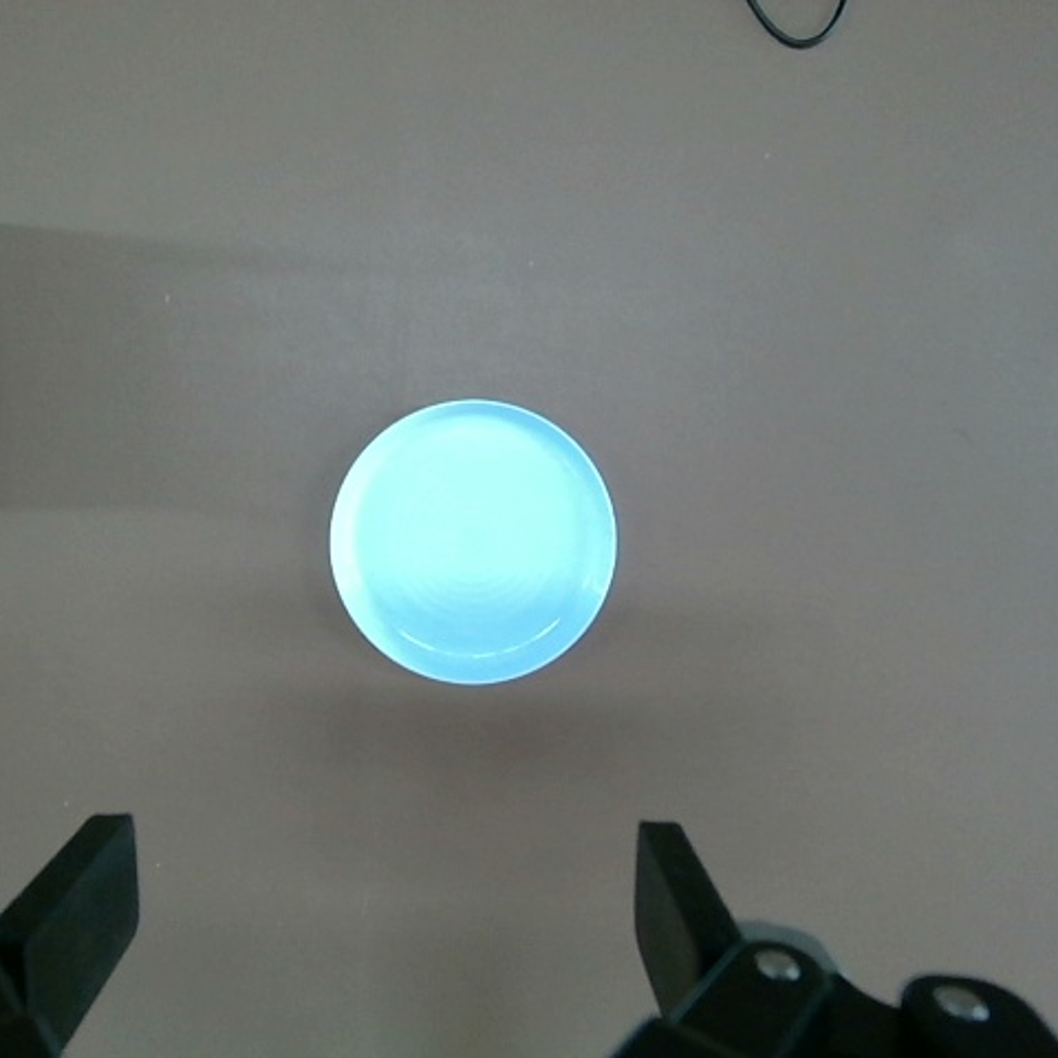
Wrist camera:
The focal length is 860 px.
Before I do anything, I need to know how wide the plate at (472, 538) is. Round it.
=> roughly 0.19 metres
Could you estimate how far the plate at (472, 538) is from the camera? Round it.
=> roughly 0.57 metres
